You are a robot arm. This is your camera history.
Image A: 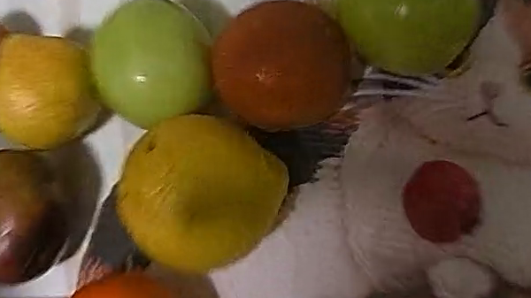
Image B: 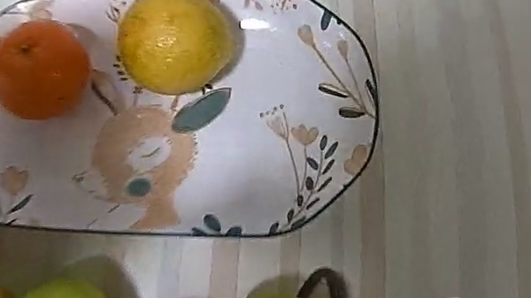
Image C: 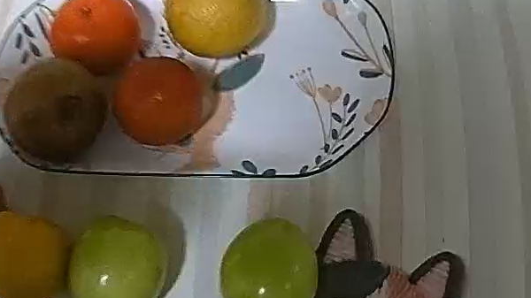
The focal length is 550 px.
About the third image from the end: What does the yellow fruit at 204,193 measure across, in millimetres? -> approx. 60 millimeters
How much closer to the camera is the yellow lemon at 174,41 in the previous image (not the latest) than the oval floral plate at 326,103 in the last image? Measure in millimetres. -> 64 millimeters
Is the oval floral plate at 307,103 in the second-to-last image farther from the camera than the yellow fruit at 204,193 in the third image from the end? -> yes
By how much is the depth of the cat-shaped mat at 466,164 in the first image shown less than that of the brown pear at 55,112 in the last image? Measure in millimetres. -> 100 millimeters
